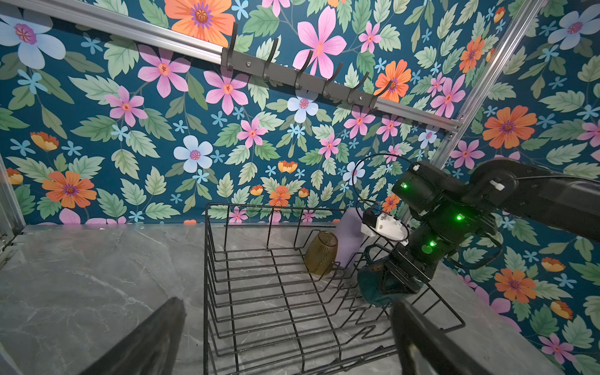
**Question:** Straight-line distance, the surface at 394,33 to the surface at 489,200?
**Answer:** Best guess: 45.4 cm.

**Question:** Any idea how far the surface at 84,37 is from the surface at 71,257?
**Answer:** 38.2 cm

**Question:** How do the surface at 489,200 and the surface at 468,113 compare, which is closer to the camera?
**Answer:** Going with the surface at 489,200.

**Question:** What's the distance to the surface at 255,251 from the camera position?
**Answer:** It's roughly 54.7 cm from the lens.

